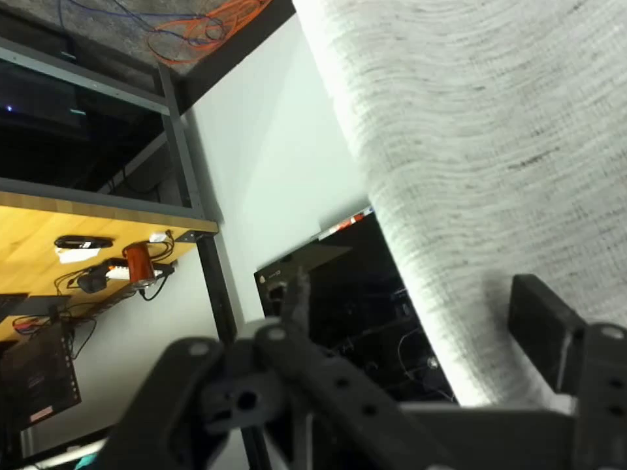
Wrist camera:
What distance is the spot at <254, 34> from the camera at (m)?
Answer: Approximately 1.89 meters.
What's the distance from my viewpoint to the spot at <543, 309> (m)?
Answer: 0.14 meters, roughly.
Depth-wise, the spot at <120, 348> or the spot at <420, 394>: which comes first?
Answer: It looks like the spot at <420, 394> is nearer.
